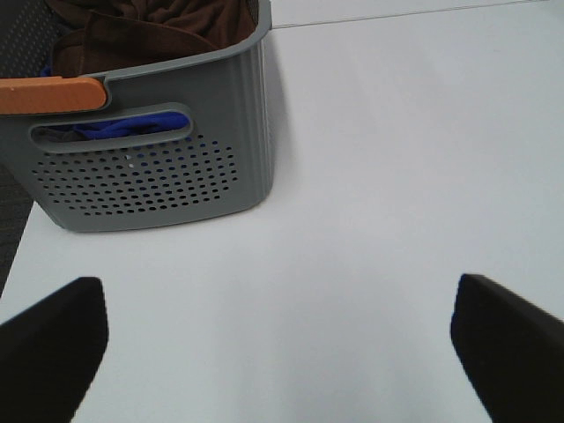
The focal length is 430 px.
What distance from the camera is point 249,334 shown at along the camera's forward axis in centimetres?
37.1

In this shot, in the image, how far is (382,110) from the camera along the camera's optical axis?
547 mm

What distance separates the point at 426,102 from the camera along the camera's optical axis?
552mm

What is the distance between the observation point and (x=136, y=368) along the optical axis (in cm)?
35.9

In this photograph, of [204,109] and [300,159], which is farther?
[300,159]

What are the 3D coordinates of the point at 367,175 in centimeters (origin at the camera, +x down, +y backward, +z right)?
(-1.8, -47.8, 9.5)

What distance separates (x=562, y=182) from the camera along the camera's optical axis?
454 mm

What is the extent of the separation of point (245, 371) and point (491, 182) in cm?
31.3

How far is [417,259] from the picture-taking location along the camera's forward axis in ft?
1.334

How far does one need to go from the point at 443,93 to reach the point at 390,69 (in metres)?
0.083

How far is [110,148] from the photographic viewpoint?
34.5 cm

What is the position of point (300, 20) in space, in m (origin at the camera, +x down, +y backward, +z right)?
(-0.275, -0.701, 0.033)

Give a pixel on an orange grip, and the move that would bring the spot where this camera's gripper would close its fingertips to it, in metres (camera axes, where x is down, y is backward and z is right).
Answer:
(53, 95), offset (-0.097, -0.177, -0.154)

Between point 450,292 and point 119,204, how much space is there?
309 mm

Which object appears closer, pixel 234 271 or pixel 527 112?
pixel 234 271

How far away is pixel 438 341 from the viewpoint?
1.170 feet

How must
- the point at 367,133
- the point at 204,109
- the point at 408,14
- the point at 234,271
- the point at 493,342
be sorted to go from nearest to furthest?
the point at 493,342 < the point at 204,109 < the point at 234,271 < the point at 367,133 < the point at 408,14

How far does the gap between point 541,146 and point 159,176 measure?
414 mm
